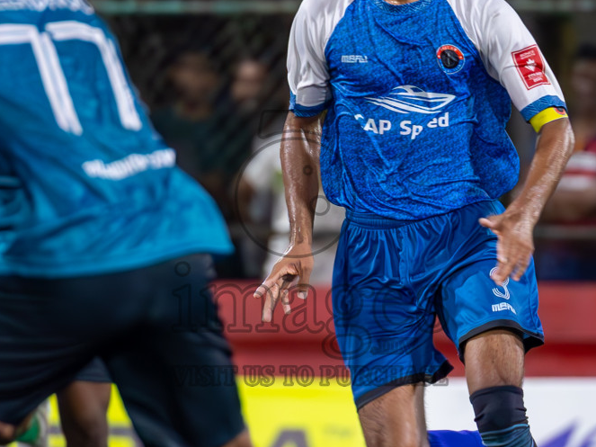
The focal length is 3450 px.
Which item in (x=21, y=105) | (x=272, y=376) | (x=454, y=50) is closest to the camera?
(x=21, y=105)

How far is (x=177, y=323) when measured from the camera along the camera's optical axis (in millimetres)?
7945

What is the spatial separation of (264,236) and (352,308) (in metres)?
9.12

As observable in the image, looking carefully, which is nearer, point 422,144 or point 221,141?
point 422,144

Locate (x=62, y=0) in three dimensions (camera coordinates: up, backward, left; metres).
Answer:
(0.53, -8.19, 0.56)

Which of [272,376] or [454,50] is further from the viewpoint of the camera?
[272,376]

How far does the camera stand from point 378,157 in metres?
11.5

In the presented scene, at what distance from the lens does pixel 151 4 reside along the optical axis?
21.0 meters

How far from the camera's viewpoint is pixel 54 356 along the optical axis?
7.86 metres

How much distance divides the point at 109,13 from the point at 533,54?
10.6m

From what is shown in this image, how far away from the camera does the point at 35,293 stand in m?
7.79

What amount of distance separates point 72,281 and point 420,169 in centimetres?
374

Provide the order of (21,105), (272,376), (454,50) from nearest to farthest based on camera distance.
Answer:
1. (21,105)
2. (454,50)
3. (272,376)

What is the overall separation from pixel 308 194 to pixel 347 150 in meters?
0.32

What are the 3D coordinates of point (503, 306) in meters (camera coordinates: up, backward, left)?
(-0.26, -10.82, -0.64)

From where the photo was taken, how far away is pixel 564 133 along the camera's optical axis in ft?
35.2

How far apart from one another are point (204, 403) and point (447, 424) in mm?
11008

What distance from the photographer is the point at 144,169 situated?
808cm

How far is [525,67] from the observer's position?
35.8 ft

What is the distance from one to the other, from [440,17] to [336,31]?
1.28ft

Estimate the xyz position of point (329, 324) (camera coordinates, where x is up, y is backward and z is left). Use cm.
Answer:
(-58, -2004, -18)

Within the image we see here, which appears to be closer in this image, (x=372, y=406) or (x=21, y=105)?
(x=21, y=105)

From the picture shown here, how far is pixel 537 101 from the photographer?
1080cm
